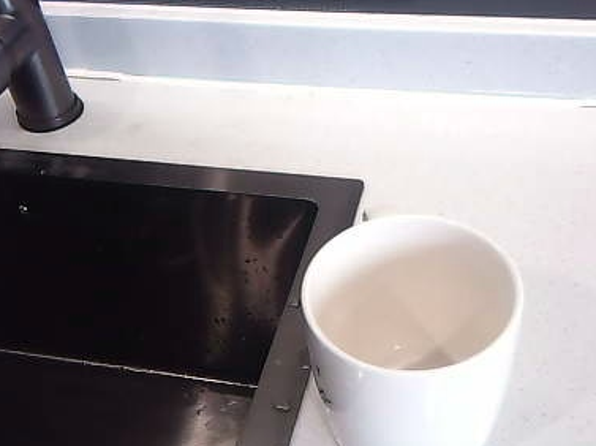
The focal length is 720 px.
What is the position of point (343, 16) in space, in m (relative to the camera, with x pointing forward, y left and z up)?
(0.518, -0.033, 0.145)

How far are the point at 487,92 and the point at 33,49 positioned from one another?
1.044 ft

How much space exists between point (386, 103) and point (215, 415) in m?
0.272

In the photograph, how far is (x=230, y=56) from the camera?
0.548 meters

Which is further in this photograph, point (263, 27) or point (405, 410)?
point (263, 27)

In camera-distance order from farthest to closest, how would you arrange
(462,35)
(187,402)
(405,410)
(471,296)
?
(462,35)
(187,402)
(471,296)
(405,410)

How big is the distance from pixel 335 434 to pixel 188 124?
0.292m

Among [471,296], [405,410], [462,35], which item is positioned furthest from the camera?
[462,35]

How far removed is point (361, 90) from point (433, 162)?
95 mm

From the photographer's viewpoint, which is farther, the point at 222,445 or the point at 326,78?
the point at 326,78

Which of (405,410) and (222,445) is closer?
(405,410)

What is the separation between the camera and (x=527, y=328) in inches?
14.53

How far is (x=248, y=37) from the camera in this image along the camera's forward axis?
0.534m

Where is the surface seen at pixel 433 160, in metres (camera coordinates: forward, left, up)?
(0.479, -0.091, 0.041)

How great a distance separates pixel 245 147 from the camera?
510mm

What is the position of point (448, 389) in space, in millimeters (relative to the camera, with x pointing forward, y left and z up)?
(254, -54, -60)

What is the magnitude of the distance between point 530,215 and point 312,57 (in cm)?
20.1

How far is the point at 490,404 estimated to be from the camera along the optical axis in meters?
0.282

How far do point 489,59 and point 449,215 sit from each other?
0.131 metres

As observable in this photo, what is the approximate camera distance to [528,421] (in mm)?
329

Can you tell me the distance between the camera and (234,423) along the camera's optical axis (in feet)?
1.172

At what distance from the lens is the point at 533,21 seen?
0.490m

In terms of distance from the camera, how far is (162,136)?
1.740 feet
